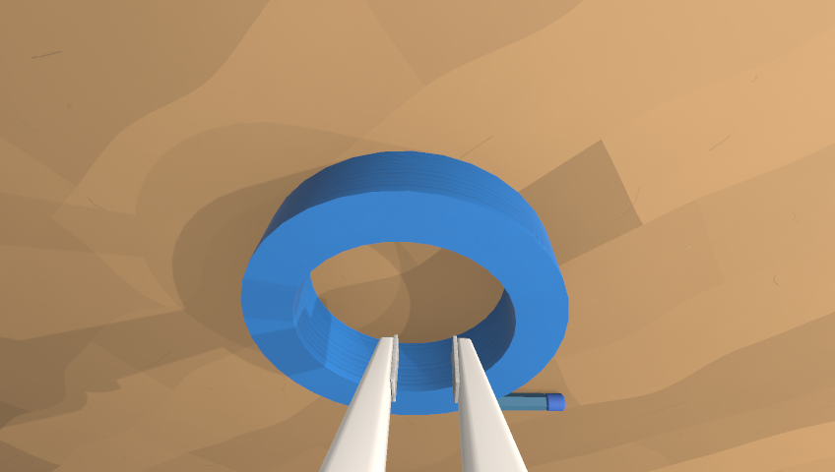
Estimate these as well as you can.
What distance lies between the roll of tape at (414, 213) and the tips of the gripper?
4.5 cm

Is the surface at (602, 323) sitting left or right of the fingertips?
Right

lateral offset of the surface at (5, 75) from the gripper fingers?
Left by 12.2 cm

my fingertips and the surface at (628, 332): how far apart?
9.7 cm

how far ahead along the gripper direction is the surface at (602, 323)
3.4 cm

